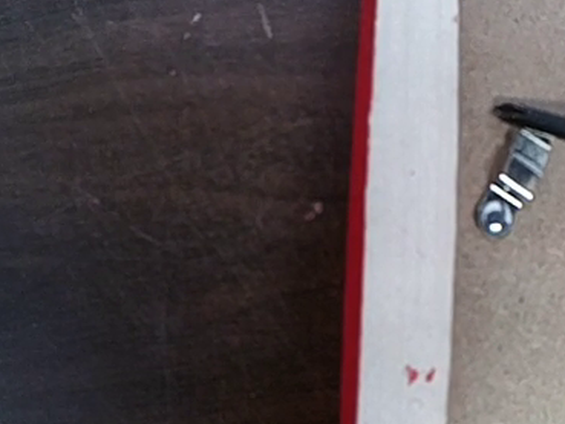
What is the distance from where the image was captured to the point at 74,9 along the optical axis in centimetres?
10.8

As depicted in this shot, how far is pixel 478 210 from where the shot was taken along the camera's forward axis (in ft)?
0.298

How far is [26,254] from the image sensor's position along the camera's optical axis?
0.100m

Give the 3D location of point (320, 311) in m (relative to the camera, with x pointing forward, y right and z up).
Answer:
(0.099, 0.007, -0.019)

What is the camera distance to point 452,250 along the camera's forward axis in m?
0.081

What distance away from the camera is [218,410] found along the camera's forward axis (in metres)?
0.095

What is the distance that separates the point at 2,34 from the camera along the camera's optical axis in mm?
107

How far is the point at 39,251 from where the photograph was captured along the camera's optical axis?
0.328ft

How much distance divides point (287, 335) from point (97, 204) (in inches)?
1.84

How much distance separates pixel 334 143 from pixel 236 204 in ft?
0.076

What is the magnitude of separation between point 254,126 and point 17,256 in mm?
56

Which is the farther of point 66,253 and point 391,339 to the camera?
point 66,253

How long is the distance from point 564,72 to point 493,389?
2.67 inches

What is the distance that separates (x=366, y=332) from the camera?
0.258ft

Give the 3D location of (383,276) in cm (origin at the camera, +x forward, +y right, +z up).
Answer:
(8.0, 1.6, -1.0)

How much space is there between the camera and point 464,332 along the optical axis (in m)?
0.088

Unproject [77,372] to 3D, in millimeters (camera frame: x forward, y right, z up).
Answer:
(96, -43, -31)

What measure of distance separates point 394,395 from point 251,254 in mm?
39

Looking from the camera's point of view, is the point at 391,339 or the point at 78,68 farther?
the point at 78,68

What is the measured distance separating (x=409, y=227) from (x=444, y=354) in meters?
0.022

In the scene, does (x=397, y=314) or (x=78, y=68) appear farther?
(x=78, y=68)
